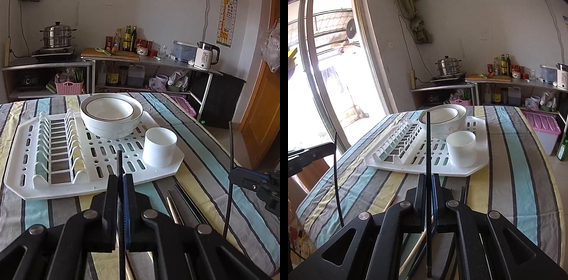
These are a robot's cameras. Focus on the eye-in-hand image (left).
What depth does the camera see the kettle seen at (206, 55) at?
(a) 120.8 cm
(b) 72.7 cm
a
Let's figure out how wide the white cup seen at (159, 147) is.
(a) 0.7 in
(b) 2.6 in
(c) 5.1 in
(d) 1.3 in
b
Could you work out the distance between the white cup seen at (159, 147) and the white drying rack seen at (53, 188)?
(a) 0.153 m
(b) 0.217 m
b
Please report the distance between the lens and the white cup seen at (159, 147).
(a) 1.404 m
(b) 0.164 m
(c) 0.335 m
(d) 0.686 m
c
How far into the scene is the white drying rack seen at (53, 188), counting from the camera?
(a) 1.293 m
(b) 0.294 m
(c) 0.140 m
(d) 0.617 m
b
